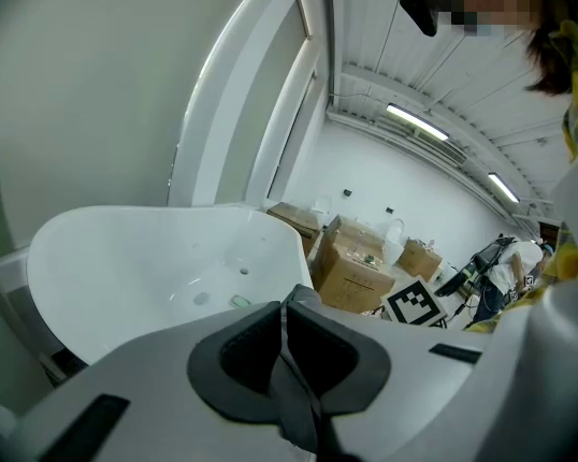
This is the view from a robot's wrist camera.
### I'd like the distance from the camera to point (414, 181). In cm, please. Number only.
319.2

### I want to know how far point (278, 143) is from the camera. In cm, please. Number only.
157.4

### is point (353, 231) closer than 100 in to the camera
yes

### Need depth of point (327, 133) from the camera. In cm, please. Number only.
333.7

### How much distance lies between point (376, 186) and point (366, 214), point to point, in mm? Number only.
688

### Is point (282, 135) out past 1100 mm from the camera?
yes

